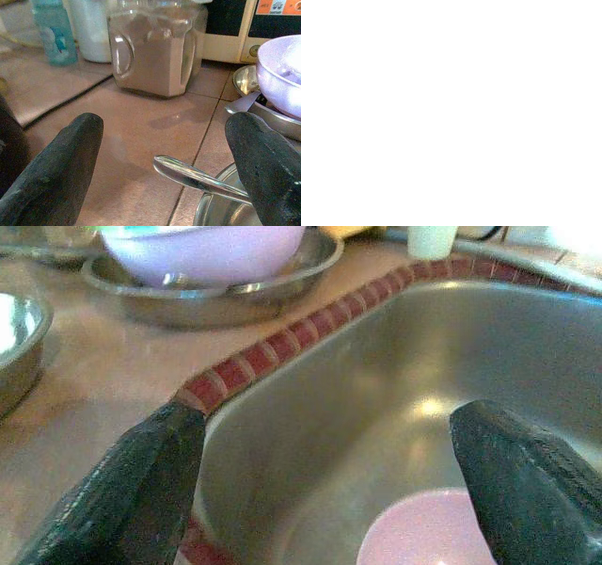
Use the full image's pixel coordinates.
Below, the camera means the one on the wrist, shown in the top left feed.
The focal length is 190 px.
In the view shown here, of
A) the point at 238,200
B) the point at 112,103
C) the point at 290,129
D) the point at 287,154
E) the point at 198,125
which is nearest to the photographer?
the point at 287,154

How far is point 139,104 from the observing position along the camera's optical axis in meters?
0.266

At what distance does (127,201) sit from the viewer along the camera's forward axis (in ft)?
0.503

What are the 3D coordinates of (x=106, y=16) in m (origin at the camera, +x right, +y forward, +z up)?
(-0.056, 0.237, 0.121)

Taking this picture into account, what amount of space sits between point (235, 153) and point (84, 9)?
14.56 inches

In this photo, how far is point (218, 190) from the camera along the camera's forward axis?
123 millimetres

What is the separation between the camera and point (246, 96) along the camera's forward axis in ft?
0.684

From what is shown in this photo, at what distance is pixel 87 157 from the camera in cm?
7.8

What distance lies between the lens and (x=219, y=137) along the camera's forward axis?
0.688ft

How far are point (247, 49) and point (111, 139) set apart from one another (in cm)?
26.1

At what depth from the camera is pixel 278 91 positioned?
0.193m

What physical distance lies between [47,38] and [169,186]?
14.11 inches

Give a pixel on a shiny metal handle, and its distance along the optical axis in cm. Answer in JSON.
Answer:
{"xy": [197, 176], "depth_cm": 12.4}

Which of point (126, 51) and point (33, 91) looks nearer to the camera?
point (126, 51)

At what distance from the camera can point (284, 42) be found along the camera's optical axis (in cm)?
24.9

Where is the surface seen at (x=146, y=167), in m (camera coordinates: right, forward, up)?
(-0.006, 0.180, -0.052)

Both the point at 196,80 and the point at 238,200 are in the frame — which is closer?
the point at 238,200

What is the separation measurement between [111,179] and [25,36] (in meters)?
0.506
